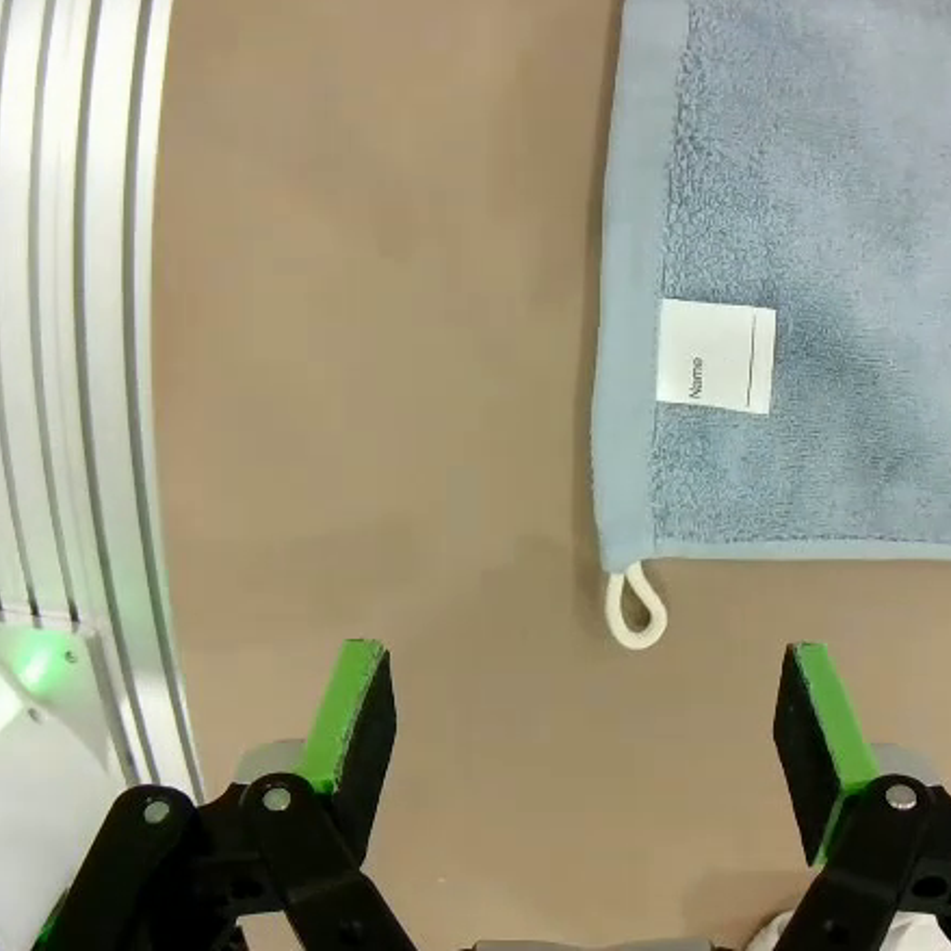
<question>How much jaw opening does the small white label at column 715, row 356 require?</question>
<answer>approx. 3.6 centimetres</answer>
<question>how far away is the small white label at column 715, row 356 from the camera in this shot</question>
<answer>approx. 23.1 centimetres</answer>
